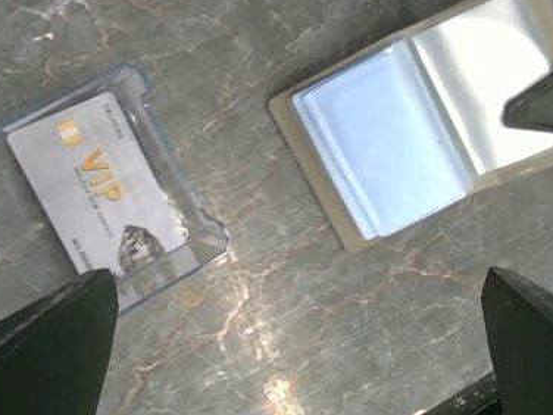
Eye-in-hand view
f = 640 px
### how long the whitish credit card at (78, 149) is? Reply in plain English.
Judging from the image, the whitish credit card at (78, 149) is about 85 mm long.

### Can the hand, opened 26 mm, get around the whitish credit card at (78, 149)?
no

